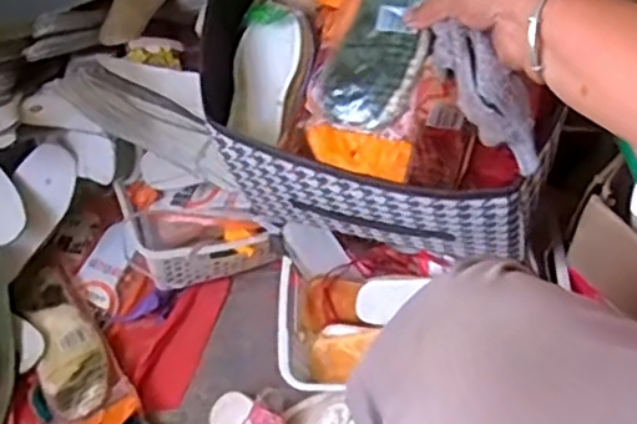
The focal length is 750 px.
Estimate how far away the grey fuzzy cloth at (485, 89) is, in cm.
54.8
